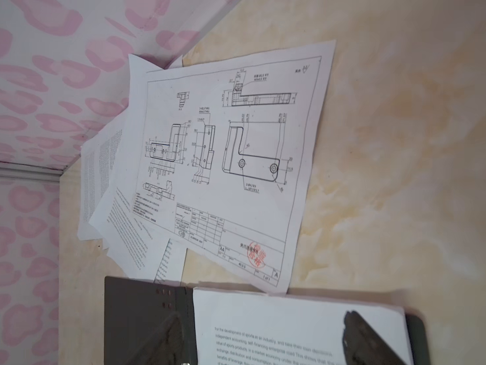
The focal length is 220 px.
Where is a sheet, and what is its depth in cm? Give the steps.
Position in the image: (100, 147)
Opposite edges: (81, 239), (104, 126)
Apparent span = √((104 - 81)² + (239 - 126)²) = 115 px
Real span ≈ 24.2 cm
Distance from the camera = focal length × real span / apparent span = 220 × 24.2 / 115 = 46.3 cm
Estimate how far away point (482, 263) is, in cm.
12.4
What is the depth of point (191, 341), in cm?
25.9
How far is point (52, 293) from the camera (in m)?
0.635
